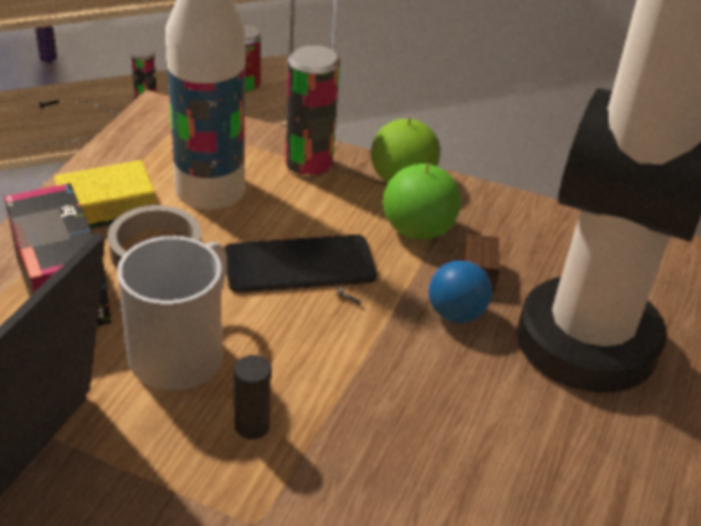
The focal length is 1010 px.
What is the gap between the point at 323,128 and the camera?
1071 mm

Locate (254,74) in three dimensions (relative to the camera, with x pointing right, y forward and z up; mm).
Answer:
(-225, 2368, 439)

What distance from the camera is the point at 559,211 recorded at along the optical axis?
109.1 centimetres

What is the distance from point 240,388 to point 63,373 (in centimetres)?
13.9

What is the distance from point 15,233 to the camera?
2.929ft

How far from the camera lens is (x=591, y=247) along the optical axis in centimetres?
83.6

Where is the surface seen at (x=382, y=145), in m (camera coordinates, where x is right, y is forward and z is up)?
(0.032, 1.071, 0.123)

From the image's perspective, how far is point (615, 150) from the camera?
0.77 meters

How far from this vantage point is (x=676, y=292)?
3.289ft

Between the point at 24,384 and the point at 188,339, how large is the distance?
0.16 metres

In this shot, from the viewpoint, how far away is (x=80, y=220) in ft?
2.97

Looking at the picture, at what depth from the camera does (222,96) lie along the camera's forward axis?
3.199ft

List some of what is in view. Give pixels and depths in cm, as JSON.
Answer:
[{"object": "can", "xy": [312, 110], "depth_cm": 105.2}, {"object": "mug", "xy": [181, 328], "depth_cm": 81.2}, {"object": "sponge", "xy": [110, 191], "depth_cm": 101.5}]
